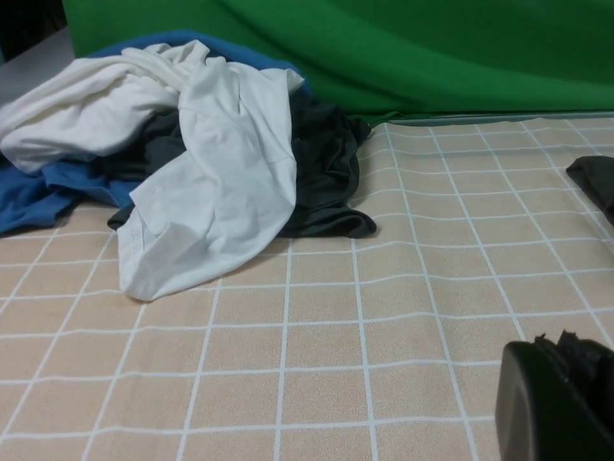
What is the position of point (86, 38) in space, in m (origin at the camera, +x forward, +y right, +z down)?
(0.657, -0.244, -0.213)

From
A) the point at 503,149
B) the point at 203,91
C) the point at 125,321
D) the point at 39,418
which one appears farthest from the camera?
the point at 503,149

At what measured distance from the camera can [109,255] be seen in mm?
437

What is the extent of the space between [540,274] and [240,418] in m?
0.221

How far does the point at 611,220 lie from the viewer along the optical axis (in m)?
0.420

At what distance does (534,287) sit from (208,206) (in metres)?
0.235

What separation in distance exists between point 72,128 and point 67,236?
109 mm

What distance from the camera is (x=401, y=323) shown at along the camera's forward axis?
0.350 m

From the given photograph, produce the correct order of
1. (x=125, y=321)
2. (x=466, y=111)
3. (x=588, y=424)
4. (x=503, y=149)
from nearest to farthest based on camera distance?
(x=588, y=424), (x=125, y=321), (x=503, y=149), (x=466, y=111)

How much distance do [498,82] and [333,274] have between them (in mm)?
342

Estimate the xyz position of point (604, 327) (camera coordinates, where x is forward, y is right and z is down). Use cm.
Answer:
(33.9, 17.7, 5.8)

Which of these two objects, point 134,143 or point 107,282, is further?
point 134,143

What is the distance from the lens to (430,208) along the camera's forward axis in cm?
46.6

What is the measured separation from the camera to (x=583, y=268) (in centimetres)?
38.6

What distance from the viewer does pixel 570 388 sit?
0.094 meters

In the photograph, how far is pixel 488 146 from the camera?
559 mm

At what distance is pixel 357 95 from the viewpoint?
0.634 m

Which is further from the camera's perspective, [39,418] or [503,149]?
[503,149]

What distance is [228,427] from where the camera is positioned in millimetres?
294

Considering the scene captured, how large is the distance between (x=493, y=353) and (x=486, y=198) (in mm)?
183

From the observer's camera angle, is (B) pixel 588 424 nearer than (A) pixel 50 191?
Yes

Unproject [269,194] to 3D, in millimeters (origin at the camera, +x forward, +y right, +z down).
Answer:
(438, -28, -27)

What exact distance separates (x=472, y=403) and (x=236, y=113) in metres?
0.299
